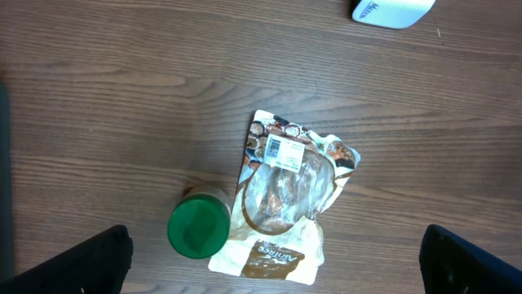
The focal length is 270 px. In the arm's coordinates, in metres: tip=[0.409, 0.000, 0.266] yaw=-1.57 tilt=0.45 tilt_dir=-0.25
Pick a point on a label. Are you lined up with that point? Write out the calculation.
Label: at (283, 150)
Spot straight below the gripper: (238, 168)
Gap right in the image ≈ 0.057 m
Gap up in the image ≈ 0.025 m
Image right, in the arm's axes = (cos(yaw), sin(yaw)) = (cos(-1.57), sin(-1.57)) = (0.001, -1.000)
Image up, in the arm's axes = (-sin(yaw), cos(yaw)) = (1.000, 0.001)
Move = gap right * image right + gap up * image up = 0.057 * (0.001, -1.000) + 0.025 * (1.000, 0.001) = (0.025, -0.057) m
Goal = tip + move = (0.409, 0.000) + (0.025, -0.057) = (0.434, -0.057) m
Distance to move = sqrt(0.025^2 + (-0.057)^2) = 0.062 m
Lined up (within 0.02 m)? 0.062 >= 0.02, so no
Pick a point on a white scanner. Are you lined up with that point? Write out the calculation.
White scanner: at (388, 13)
Spot straight below the gripper: (238, 168)
Gap right in the image ≈ 0.194 m
Gap up in the image ≈ 0.206 m
Image right, in the arm's axes = (cos(yaw), sin(yaw)) = (cos(-1.57), sin(-1.57)) = (0.001, -1.000)
Image up, in the arm's axes = (-sin(yaw), cos(yaw)) = (1.000, 0.001)
Move = gap right * image right + gap up * image up = 0.194 * (0.001, -1.000) + 0.206 * (1.000, 0.001) = (0.206, -0.194) m
Goal = tip + move = (0.409, 0.000) + (0.206, -0.194) = (0.615, -0.194) m
Distance to move = sqrt(0.206^2 + (-0.194)^2) = 0.283 m
Lined up (within 0.02 m)? 0.283 >= 0.02, so no
